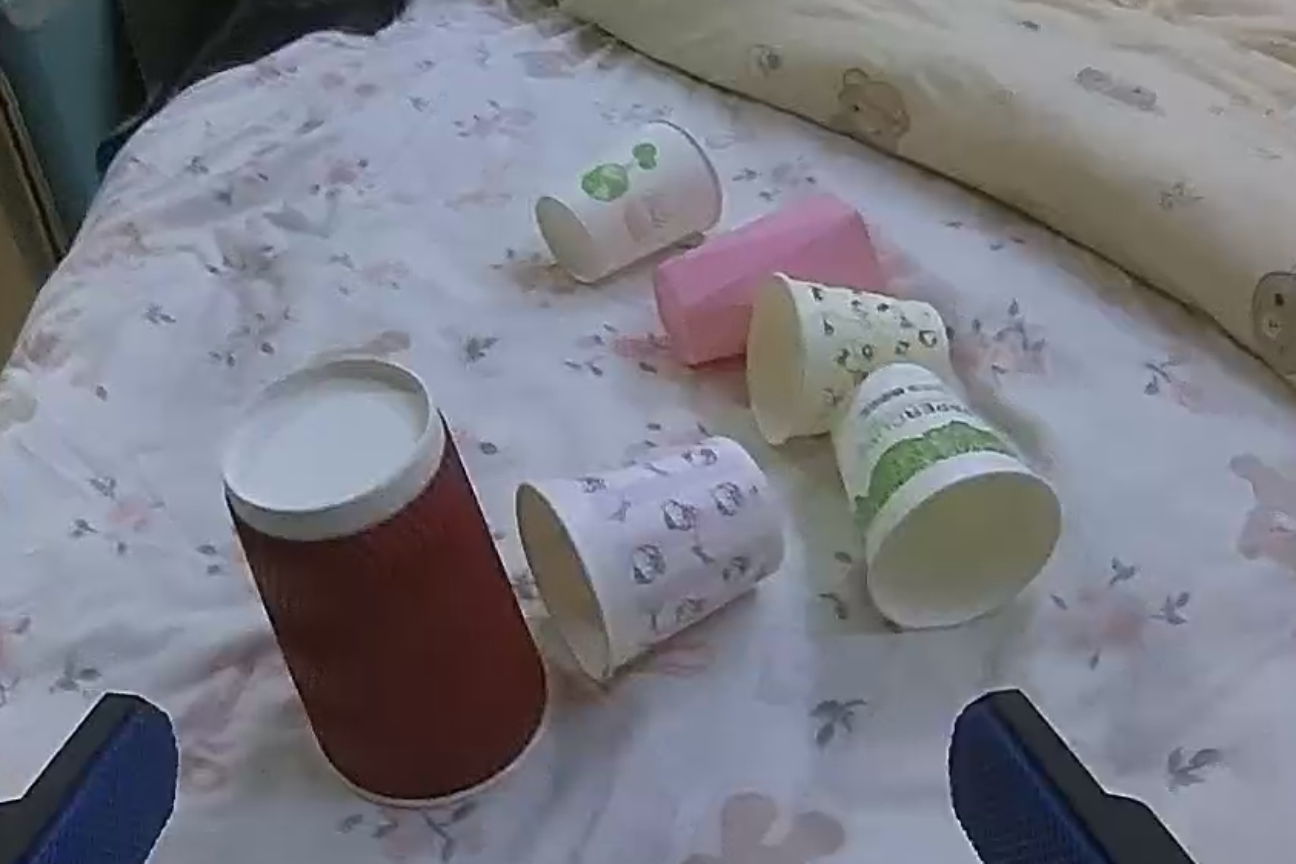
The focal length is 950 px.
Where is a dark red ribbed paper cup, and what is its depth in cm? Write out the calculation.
Pixel: (394, 603)
Edges: (271, 623), (492, 536)
Apparent size = sqrt((492 - 271)^2 + (623 - 536)^2) = 238 px
Physical size: about 6.4 cm
Distance from the camera = focal length * physical size / apparent size = 950 * 6.4 / 238 = 25.5 cm
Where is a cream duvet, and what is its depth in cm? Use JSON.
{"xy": [1216, 57], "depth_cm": 48.3}
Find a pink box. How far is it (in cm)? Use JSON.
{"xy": [746, 272], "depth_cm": 40.7}
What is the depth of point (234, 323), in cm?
49.5
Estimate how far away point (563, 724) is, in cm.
30.1
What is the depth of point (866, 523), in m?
0.307
